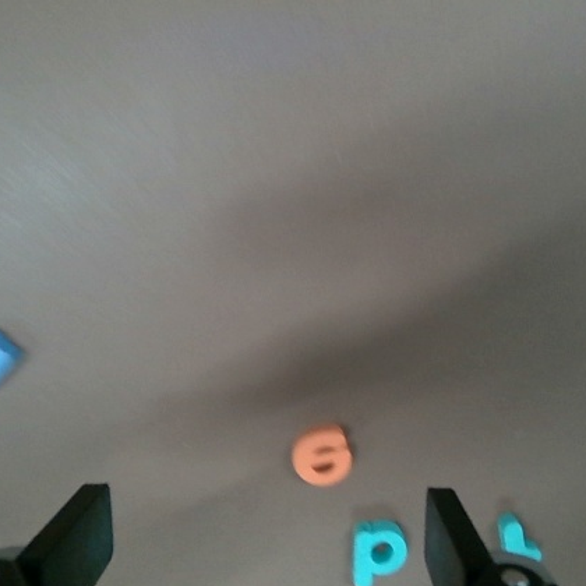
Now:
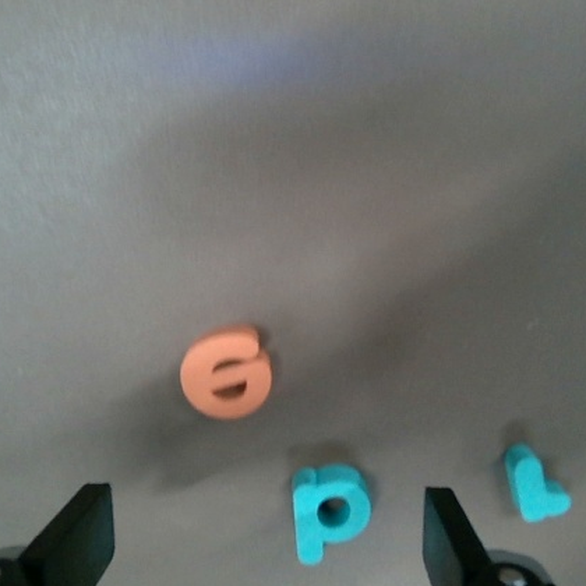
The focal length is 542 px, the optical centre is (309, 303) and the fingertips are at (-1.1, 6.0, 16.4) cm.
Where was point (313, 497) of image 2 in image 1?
[368, 541]
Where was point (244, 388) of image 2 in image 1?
[333, 466]
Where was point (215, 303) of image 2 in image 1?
[315, 408]
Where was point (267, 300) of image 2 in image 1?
[349, 408]
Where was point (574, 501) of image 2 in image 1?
[544, 555]
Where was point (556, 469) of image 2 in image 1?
[531, 532]
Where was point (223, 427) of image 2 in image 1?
[313, 491]
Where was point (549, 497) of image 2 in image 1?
[527, 551]
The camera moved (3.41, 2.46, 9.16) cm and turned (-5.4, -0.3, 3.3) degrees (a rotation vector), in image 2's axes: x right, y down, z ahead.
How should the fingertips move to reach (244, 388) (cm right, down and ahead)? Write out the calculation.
Match in image 1: (333, 466)
Lens distortion: small
Corrected for the turn = (333, 466) rotated by (5.4, 0.3, -3.3) degrees = (343, 410)
Parallax in x = 343 - 244 = 99 px
Pixels from centre = 343 - 309 = 34 px
Depth = (focal length * move right - pixels from centre * move ahead) / parallax = (542 * 3.41 - 34 * 9.16) / 99 = (1848.22 - 311.44) / 99 = 1536.78 / 99 = 15.5 cm
Right of the camera = (x - centre x) * depth / focal length = (244 - 309) * 15.5 / 542 = -1.9 cm
Down from the camera = (y - centre y) * depth / focal length = (388 - 303) * 15.5 / 542 = 2.4 cm
From the fingertips = (right, down, depth) - fingertips = (-1.9, 2.4, 15.5) - (-1.1, 6.0, 16.4) = (-0.8, -3.6, -0.9) cm
Would closing now pinch that exact spot? no
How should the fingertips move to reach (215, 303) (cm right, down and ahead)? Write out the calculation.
Match in image 1: (315, 408)
Lens distortion: small
Corrected for the turn = (315, 408) rotated by (5.4, 0.3, -3.3) degrees = (322, 355)
Parallax in x = 322 - 215 = 107 px
Pixels from centre = 322 - 309 = 13 px
Depth = (focal length * move right - pixels from centre * move ahead) / parallax = (542 * 3.41 - 13 * 9.16) / 107 = (1848.22 - 119.08) / 107 = 1729.14 / 107 = 16.2 cm
Right of the camera = (x - centre x) * depth / focal length = (215 - 309) * 16.2 / 542 = -2.8 cm
Down from the camera = (y - centre y) * depth / focal length = (303 - 303) * 16.2 / 542 = 0.0 cm
From the fingertips = (right, down, depth) - fingertips = (-2.8, 0.0, 16.2) - (-1.1, 6.0, 16.4) = (-1.7, -6.0, -0.2) cm
Would closing now pinch that exact spot? no
